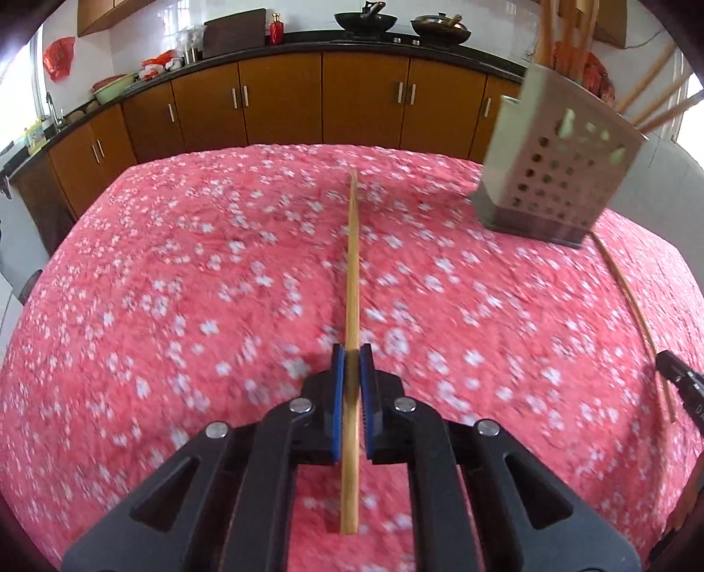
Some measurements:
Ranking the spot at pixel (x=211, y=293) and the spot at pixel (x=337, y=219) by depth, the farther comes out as the spot at pixel (x=337, y=219).
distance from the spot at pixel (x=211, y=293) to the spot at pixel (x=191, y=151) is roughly 144.0 cm
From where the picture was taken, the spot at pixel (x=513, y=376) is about 12.2 cm away.
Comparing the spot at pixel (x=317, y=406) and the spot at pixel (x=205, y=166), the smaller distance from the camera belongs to the spot at pixel (x=317, y=406).
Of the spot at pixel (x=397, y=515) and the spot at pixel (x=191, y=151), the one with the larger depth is the spot at pixel (x=191, y=151).
